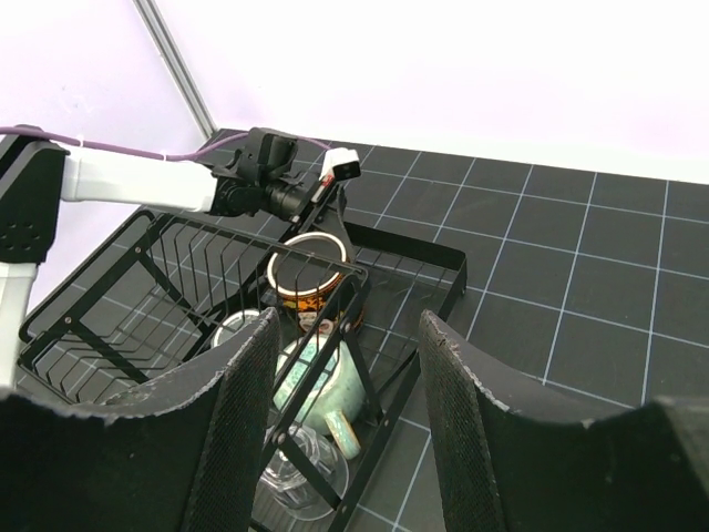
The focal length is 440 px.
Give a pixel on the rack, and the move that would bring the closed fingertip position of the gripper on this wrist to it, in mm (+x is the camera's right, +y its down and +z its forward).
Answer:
(371,333), offset (25, 78, 469)

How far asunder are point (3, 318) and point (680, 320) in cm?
77.4

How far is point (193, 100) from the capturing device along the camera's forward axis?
1.045m

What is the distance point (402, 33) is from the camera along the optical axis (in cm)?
72.1

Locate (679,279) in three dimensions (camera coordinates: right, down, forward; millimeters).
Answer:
(433, 19, 575)

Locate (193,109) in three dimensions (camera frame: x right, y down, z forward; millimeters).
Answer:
(-401, -385, 1060)

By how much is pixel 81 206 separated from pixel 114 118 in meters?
0.198

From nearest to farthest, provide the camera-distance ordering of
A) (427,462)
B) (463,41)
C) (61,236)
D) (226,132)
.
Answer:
(427,462) → (463,41) → (61,236) → (226,132)

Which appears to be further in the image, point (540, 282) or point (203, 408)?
point (540, 282)

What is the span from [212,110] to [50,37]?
1.179ft

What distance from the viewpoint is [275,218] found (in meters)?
0.821

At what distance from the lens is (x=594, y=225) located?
2.174 feet

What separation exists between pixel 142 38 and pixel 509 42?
2.453 feet

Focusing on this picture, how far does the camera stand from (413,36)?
0.716m

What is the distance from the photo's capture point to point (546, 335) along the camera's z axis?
56.3 cm

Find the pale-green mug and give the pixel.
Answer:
(327, 377)

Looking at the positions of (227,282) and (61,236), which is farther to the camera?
(61,236)

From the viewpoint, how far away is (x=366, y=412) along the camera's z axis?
494 mm

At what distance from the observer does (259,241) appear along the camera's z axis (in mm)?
431
